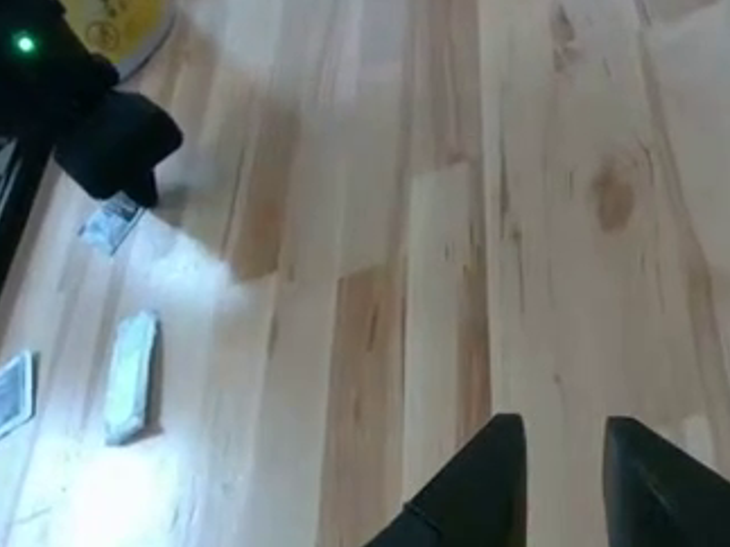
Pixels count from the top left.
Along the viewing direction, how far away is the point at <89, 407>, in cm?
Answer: 47.4 centimetres.
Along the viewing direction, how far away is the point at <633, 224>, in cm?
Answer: 30.9 centimetres.
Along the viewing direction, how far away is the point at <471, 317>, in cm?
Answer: 33.7 centimetres.
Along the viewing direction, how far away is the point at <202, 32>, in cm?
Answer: 64.9 centimetres.
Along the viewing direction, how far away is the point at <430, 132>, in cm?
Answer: 42.0 centimetres.
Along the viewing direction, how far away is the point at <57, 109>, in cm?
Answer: 48.1 centimetres.
